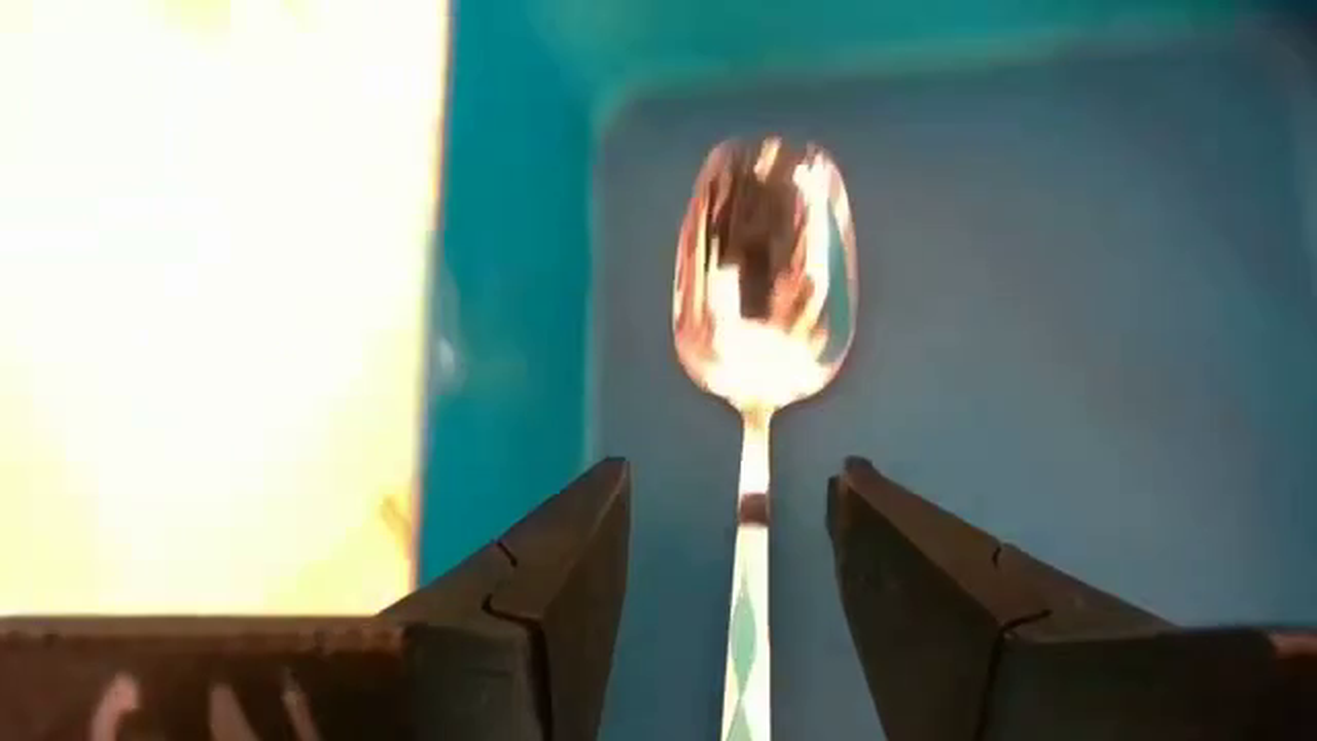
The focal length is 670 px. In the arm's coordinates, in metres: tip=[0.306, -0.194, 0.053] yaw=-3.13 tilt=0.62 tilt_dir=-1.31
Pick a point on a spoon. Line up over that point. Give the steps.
Spoon: pixel (762, 268)
Where the gripper would land: (748, 503)
Gap right in the picture ≈ 0.006 m
Gap up in the picture ≈ 0.048 m
Picture right, in the arm's axes = (cos(yaw), sin(yaw)) = (cos(-3.13), sin(-3.13)) = (-1.000, -0.012)
Picture up, in the arm's axes = (-sin(yaw), cos(yaw)) = (0.012, -1.000)
Move = gap right * picture right + gap up * picture up = 0.006 * (-1.000, -0.012) + 0.048 * (0.012, -1.000) = (-0.005, -0.048) m
Goal = tip + move = (0.306, -0.194) + (-0.005, -0.048) = (0.301, -0.242) m
Distance to move = sqrt((-0.005)^2 + (-0.048)^2) = 0.048 m
Lined up before the move (within 0.02 m)? 0.048 >= 0.02, so no
